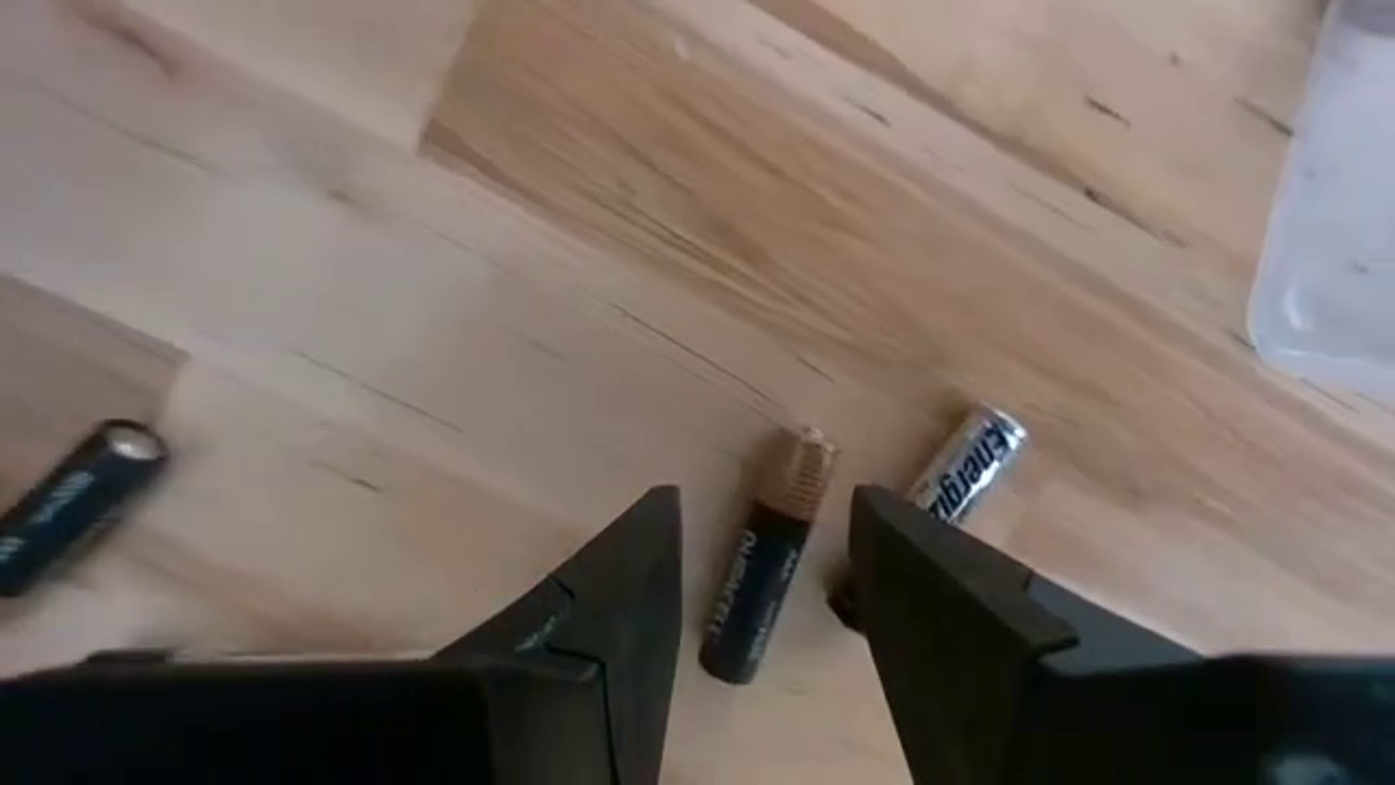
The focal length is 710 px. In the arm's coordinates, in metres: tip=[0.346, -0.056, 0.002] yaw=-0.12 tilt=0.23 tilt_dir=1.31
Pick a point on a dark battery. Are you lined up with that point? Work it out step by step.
Dark battery: at (763, 587)
Spot straight below the gripper: (771, 499)
Error right in the image ≈ -0.001 m
Error up in the image ≈ -0.014 m
Image right, in the arm's axes = (cos(yaw), sin(yaw)) = (cos(-0.12), sin(-0.12)) = (0.993, -0.120)
Image up, in the arm's axes = (-sin(yaw), cos(yaw)) = (0.120, 0.993)
Move = error right × image right + error up × image up = -0.001 × (0.993, -0.120) + (-0.014) × (0.120, 0.993) = (-0.003, -0.014) m
New position = tip + move = (0.346, -0.056) + (-0.003, -0.014) = (0.343, -0.070) m
Distance to move = √((-0.003)² + (-0.014)²) = 0.014 m
Lined up (within 0.02 m)? 0.014 < 0.02, so yes
